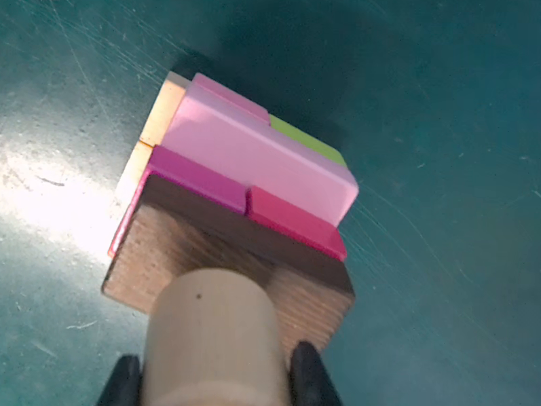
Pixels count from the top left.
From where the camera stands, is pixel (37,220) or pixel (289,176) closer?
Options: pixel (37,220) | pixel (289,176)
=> pixel (289,176)
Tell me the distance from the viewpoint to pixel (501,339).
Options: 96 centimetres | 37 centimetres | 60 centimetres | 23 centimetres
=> 23 centimetres
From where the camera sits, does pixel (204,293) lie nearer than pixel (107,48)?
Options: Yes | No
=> Yes
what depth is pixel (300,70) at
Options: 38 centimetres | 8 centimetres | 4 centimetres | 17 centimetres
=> 17 centimetres
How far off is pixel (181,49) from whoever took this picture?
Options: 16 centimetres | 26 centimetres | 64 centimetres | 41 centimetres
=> 16 centimetres
